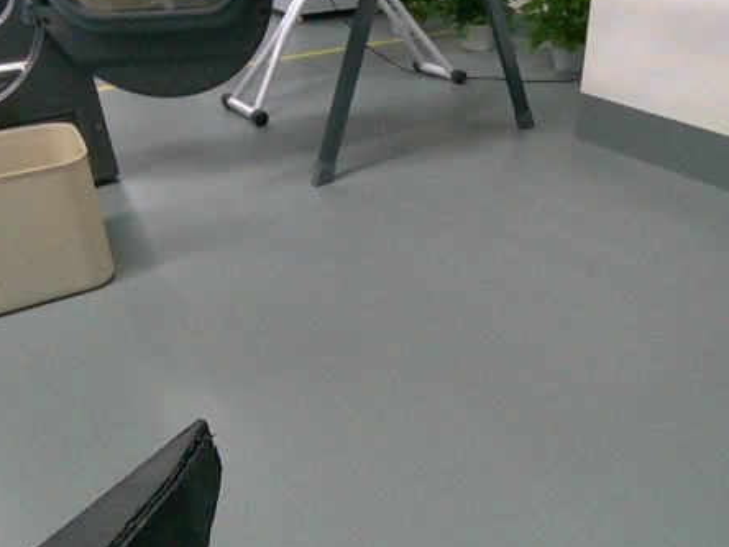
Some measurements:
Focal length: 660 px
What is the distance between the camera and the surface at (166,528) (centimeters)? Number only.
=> 8.4
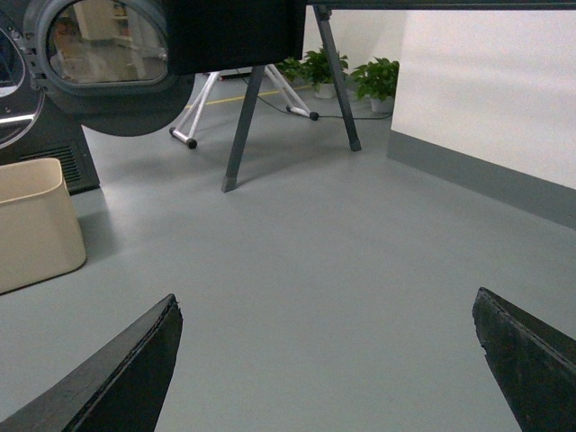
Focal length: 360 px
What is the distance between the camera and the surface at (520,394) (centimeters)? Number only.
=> 8.2
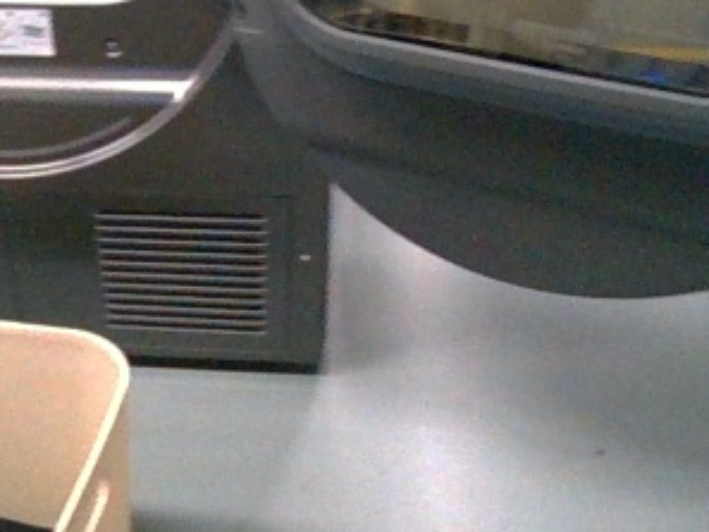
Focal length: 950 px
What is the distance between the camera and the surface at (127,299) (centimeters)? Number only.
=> 89.2
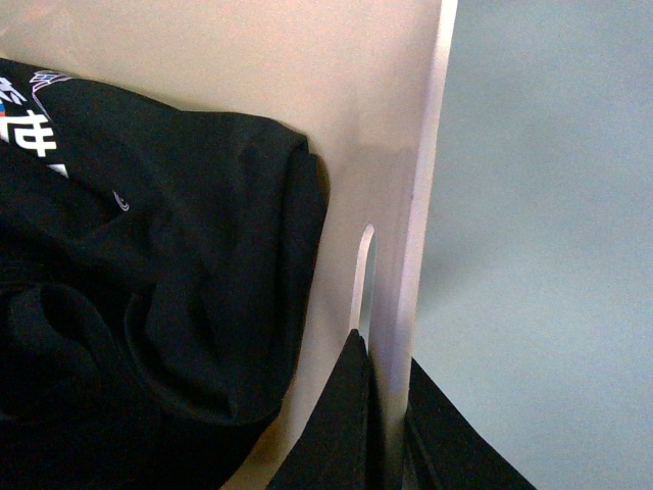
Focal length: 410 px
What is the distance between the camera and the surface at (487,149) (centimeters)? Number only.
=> 37.1
